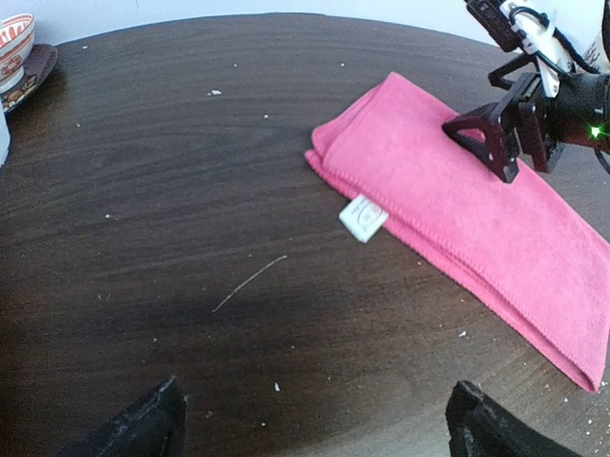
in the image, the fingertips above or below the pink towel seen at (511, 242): below
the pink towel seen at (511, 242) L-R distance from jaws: right 153 mm
